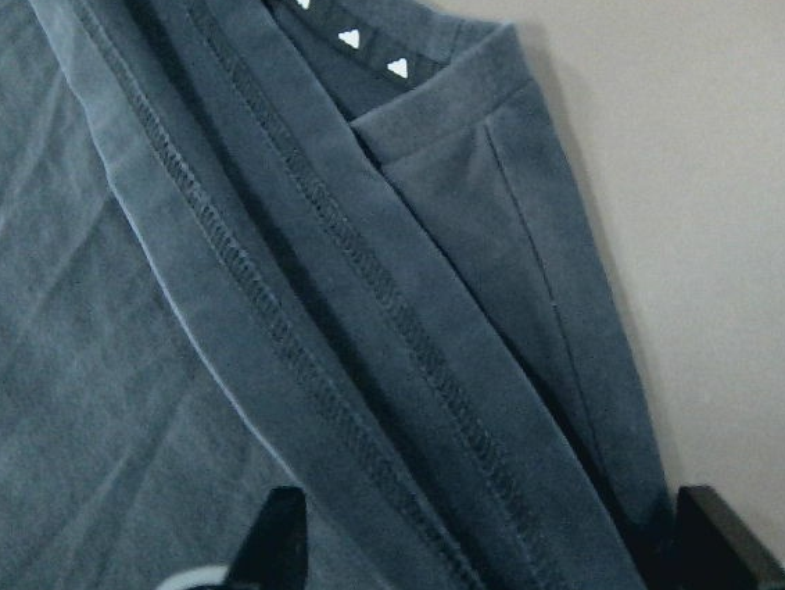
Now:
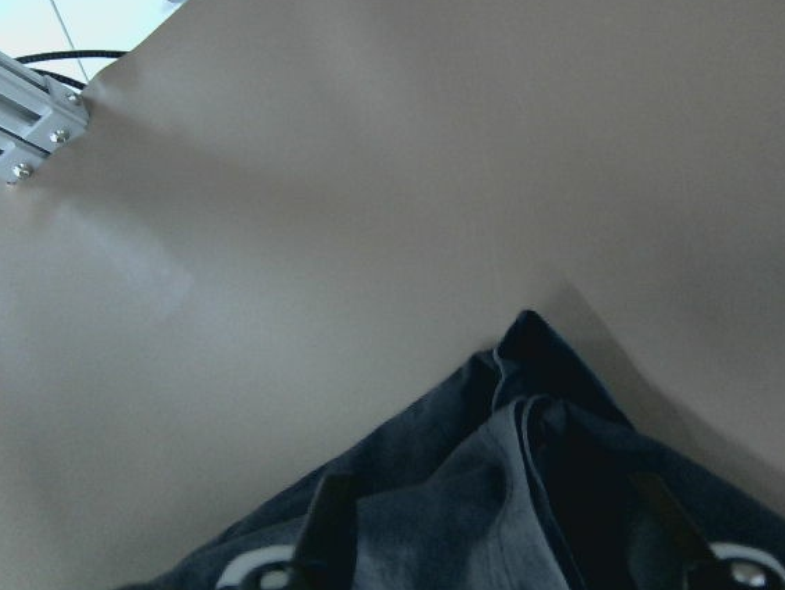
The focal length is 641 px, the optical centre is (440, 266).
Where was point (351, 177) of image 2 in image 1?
out of view
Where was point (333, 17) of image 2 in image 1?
out of view
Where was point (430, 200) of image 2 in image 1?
out of view
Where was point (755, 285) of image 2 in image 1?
out of view
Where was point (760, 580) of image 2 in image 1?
on the gripper
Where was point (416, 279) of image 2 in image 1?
out of view
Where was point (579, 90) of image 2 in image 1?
out of view
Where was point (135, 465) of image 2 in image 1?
out of view
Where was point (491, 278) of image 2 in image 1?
out of view
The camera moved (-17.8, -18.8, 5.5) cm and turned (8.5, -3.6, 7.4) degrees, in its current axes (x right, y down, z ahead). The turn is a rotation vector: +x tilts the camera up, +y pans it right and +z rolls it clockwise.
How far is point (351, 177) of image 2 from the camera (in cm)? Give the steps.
Same point in image 1: out of view, so can't triangulate
Depth by eye: about 32.2 cm
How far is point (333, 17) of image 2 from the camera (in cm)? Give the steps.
Same point in image 1: out of view, so can't triangulate
Depth by eye: about 35.7 cm
